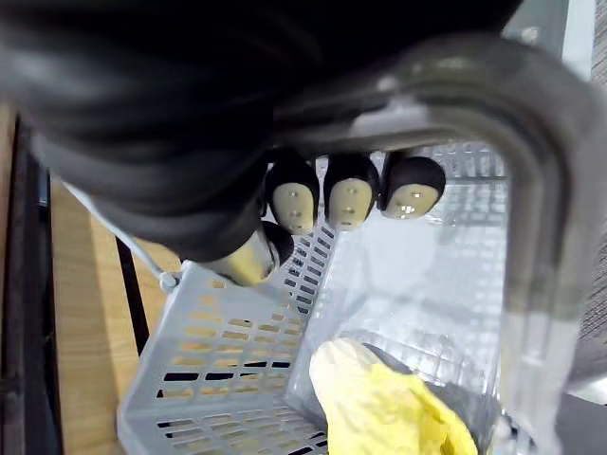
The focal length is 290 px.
What's the distance from my viewpoint to the surface at column 285, row 405? I need it in centimetres.
Answer:
Its depth is about 32.4 cm.
In the actual world, the surface at column 293, row 302 is how far from the surface at column 285, row 405? I need it in centimetres.
Answer:
It's about 11.5 cm.
which one is more distant the surface at column 409, row 87 or the surface at column 368, row 287
Answer:
The surface at column 368, row 287 is further away.
The surface at column 150, row 209 nearer to the lens than the surface at column 293, row 302? Return a boolean.
Answer:
True
Range to the surface at column 378, row 251? I need it in centimetres.
Answer:
About 34.9 cm from the camera.
Please compute the straight-line distance between the surface at column 409, row 87 and the surface at column 378, row 251. I need it in centimetres.
Answer:
About 30.8 cm apart.
